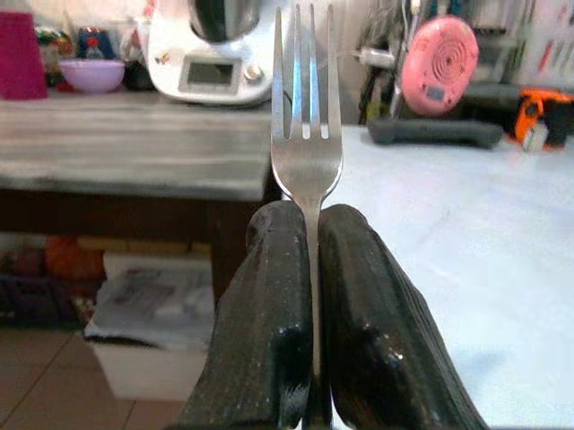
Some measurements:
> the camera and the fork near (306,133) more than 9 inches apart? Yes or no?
no
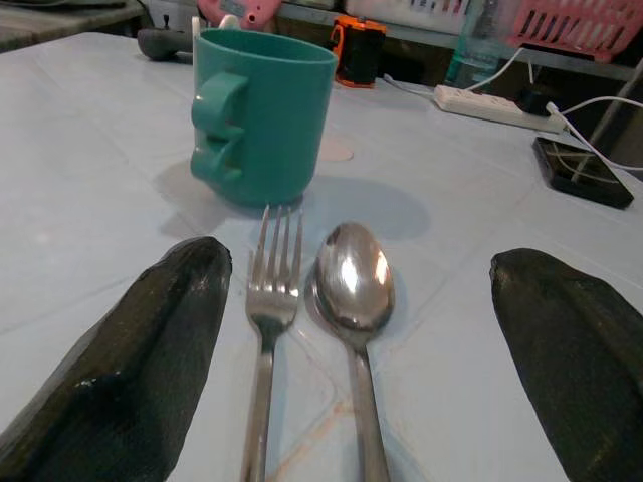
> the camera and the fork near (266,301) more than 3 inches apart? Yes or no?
yes
